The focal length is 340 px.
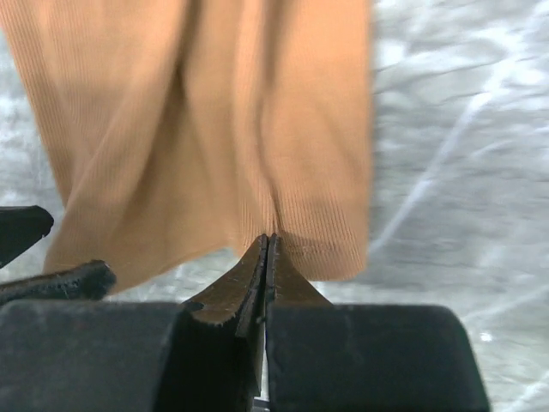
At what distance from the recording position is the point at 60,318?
33 millimetres

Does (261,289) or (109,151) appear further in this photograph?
(109,151)

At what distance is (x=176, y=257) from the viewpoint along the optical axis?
0.567 ft

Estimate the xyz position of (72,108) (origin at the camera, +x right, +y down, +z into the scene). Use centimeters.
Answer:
(-9.6, -4.4, 15.4)

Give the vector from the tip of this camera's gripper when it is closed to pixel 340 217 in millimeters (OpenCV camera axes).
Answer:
(32, -13, 4)

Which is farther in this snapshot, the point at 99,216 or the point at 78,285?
the point at 99,216

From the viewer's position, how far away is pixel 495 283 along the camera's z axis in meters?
0.173

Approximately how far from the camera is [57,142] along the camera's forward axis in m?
0.163

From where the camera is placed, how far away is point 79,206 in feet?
0.484

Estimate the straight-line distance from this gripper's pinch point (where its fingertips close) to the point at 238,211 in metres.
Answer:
0.024

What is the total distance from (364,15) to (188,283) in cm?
15.9

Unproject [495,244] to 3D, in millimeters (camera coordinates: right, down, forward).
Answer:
(106, 20, 166)

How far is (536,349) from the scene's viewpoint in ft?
0.600

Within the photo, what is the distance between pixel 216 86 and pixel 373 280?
0.406ft

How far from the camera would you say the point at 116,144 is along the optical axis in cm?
14.1

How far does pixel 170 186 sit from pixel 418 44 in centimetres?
12.7

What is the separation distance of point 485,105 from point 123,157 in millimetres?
158

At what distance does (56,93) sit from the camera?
15.5 centimetres

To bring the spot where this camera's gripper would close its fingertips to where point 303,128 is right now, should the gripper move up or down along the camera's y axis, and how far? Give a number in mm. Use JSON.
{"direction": "up", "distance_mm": 52}

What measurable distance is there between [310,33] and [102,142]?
98 millimetres

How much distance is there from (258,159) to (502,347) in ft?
0.554

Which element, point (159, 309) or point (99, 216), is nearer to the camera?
point (159, 309)

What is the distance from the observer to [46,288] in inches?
4.11

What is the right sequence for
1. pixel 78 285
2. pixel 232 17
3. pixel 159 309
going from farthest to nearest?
pixel 232 17, pixel 78 285, pixel 159 309

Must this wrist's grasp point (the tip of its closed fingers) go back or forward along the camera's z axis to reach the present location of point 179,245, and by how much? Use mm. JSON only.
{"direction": "forward", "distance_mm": 21}

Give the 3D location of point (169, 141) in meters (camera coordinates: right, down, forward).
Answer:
(-0.051, -0.029, 0.153)

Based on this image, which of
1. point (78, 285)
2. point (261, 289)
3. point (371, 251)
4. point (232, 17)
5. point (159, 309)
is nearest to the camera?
point (159, 309)
